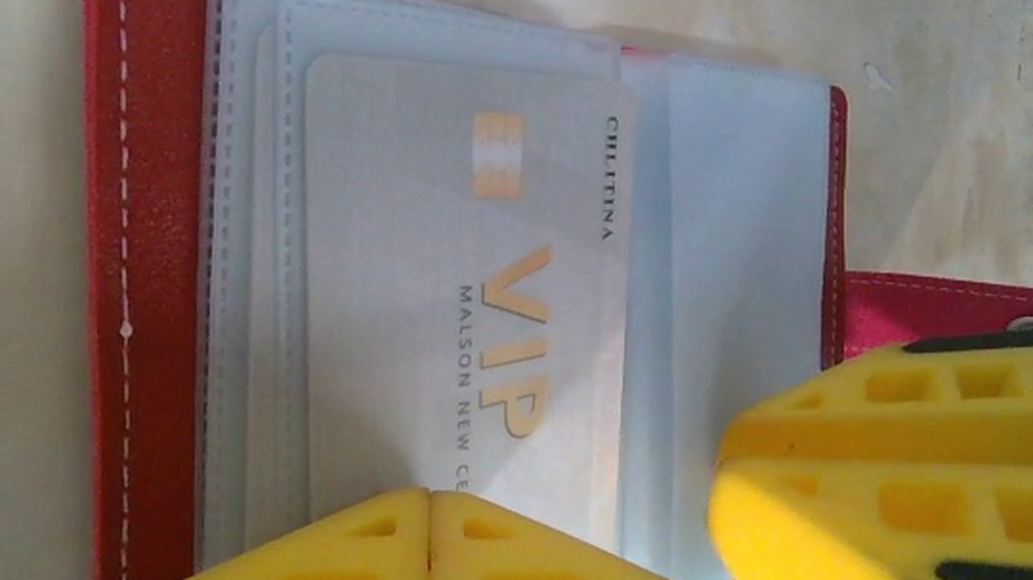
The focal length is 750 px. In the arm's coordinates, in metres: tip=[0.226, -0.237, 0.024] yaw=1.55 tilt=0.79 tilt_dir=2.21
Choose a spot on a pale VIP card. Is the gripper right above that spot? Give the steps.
Pale VIP card: pixel (464, 327)
Spot straight below the gripper: (373, 504)
Offset right in the image ~ 0.004 m
Offset up in the image ~ 0.026 m
Image right, in the arm's axes = (cos(yaw), sin(yaw)) = (cos(1.55), sin(1.55)) = (0.021, 1.000)
Image up, in the arm's axes = (-sin(yaw), cos(yaw)) = (-1.000, 0.021)
Move = offset right * image right + offset up * image up = 0.004 * (0.021, 1.000) + 0.026 * (-1.000, 0.021) = (-0.026, 0.005) m
Target = tip + move = (0.226, -0.237) + (-0.026, 0.005) = (0.200, -0.232) m
Length of the move = sqrt((-0.026)**2 + 0.005**2) = 0.026 m
Lined up (within 0.02 m)? 0.026 >= 0.02, so no
